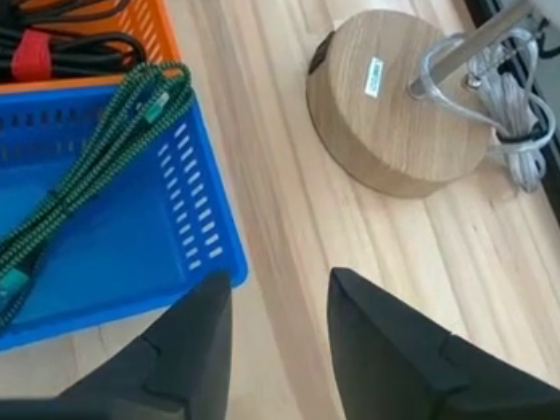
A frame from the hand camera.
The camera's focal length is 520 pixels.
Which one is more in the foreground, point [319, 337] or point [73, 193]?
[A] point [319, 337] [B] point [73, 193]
B
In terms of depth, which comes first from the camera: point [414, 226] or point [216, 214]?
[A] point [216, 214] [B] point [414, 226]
A
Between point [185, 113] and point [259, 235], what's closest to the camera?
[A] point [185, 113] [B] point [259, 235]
A
